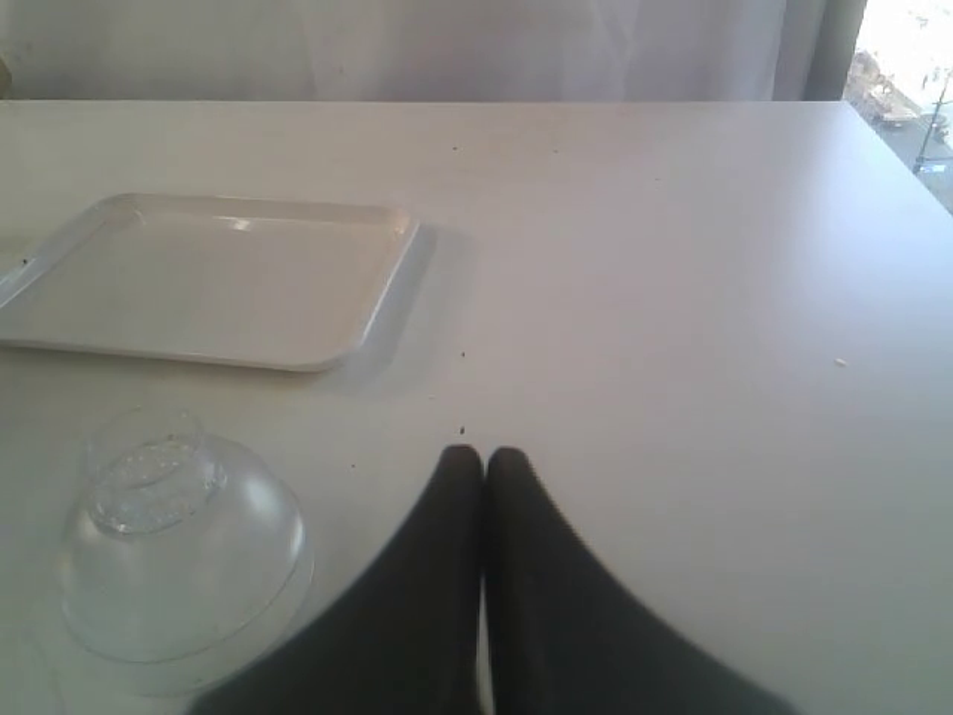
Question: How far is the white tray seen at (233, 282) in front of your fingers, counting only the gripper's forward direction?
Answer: about 34 cm

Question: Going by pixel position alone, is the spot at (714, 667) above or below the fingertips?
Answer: below

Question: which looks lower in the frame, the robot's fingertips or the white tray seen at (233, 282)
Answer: the robot's fingertips

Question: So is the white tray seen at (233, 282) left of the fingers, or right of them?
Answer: left

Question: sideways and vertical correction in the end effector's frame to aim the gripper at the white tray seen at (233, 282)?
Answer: 15 cm left / 6 cm down

